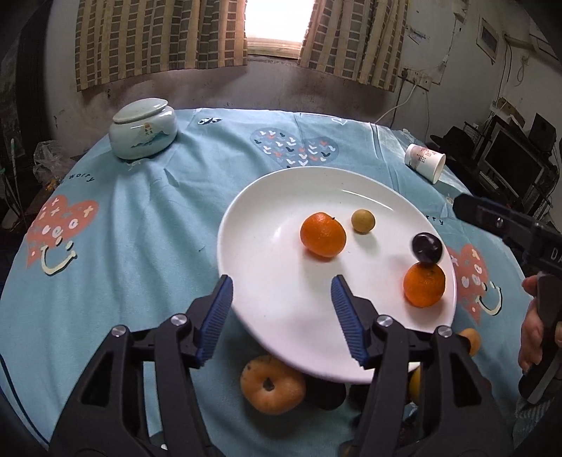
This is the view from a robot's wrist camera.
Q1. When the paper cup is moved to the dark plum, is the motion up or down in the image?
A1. Down

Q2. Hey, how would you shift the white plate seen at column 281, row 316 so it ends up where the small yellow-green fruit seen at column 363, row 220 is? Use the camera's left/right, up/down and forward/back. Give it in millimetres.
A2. Right by 92 millimeters / up by 78 millimeters / forward by 70 millimeters

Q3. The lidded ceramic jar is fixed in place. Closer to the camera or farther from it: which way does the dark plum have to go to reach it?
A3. Farther

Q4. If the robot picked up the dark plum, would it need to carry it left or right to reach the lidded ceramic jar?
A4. Left

